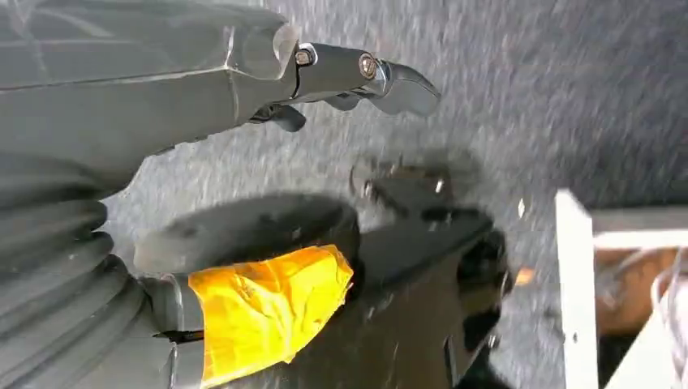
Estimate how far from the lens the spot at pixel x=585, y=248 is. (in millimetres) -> 435
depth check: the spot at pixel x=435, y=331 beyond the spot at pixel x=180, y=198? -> no
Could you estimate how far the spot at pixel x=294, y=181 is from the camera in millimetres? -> 723
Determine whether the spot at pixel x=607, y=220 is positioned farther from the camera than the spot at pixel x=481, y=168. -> no
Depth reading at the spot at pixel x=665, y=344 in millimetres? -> 433
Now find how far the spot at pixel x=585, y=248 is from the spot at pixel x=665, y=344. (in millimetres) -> 157
